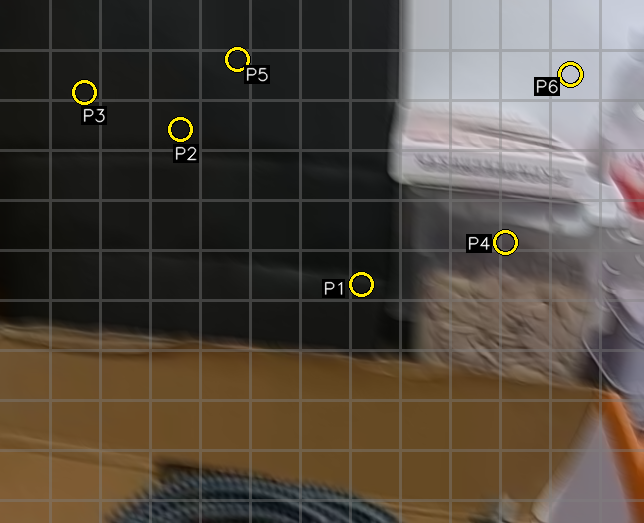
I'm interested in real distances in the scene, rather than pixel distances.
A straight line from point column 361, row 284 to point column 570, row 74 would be 22 cm long.
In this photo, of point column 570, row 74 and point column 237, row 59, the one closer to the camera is point column 237, row 59.
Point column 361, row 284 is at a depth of 41 cm.
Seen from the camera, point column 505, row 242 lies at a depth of 38 cm.
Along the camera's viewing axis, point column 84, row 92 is 42 cm out.
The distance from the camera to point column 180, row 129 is 41 cm.
